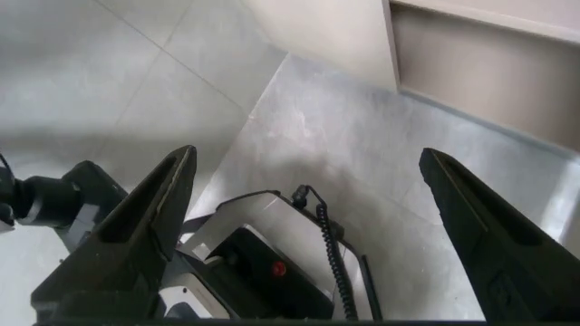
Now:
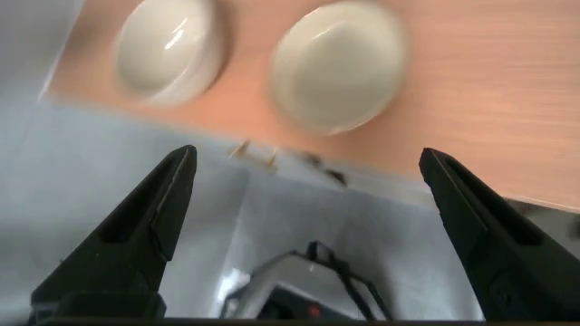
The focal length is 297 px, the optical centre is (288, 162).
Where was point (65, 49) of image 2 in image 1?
out of view
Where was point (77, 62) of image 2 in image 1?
out of view
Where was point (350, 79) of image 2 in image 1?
out of view
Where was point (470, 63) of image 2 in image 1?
out of view
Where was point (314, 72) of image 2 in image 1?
out of view
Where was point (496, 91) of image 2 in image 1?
out of view
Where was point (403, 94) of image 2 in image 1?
out of view
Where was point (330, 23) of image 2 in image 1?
out of view
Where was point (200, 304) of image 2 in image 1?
hidden
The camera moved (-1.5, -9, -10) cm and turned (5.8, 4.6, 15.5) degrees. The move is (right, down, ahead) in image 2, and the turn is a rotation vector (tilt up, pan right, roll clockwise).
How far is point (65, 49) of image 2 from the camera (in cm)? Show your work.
Same point in image 1: out of view, so can't triangulate
Estimated depth ≈ 58.1 cm
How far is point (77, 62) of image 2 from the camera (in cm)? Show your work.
Same point in image 1: out of view, so can't triangulate
Estimated depth ≈ 55.9 cm
